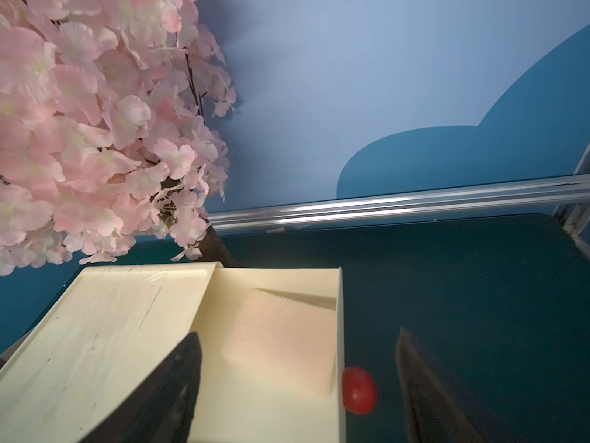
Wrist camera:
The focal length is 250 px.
Relative to the camera, point (538, 189) sits at a depth of 40.9 centimeters.
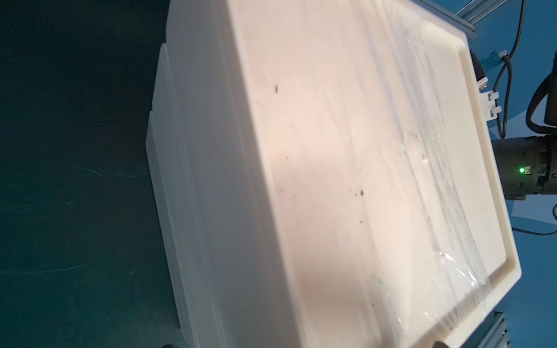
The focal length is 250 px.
Relative to the camera, point (540, 224) sits at a depth of 49.9 centimeters.
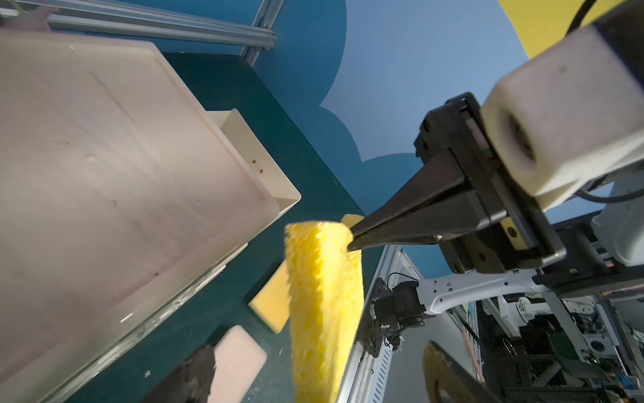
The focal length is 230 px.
Relative to the camera, point (558, 148) sits at a depth of 6.1 centimeters.
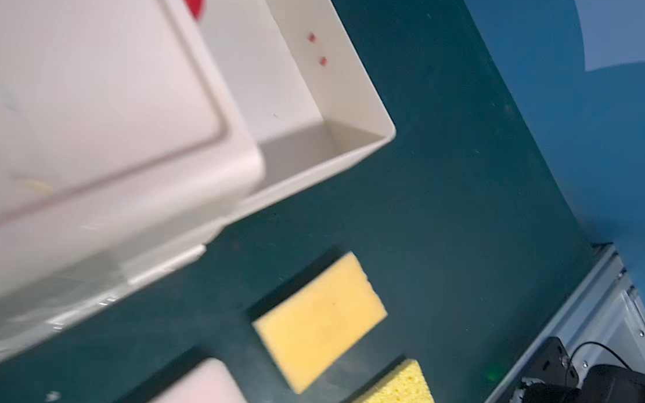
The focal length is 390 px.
Relative to the camera, point (439, 354) sits at a depth of 41.5 centimeters.
